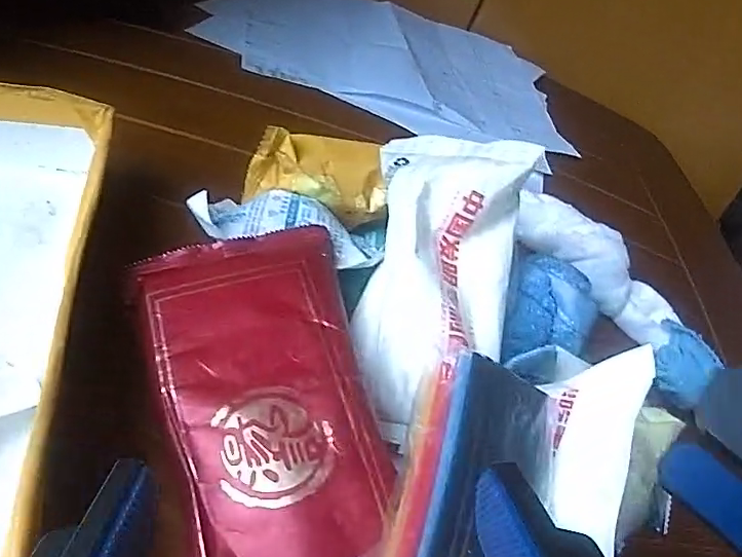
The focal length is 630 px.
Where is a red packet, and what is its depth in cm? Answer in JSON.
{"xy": [267, 414], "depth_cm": 19.6}
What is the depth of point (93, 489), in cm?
19.3
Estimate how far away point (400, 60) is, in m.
0.50
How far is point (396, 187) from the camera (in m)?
0.24
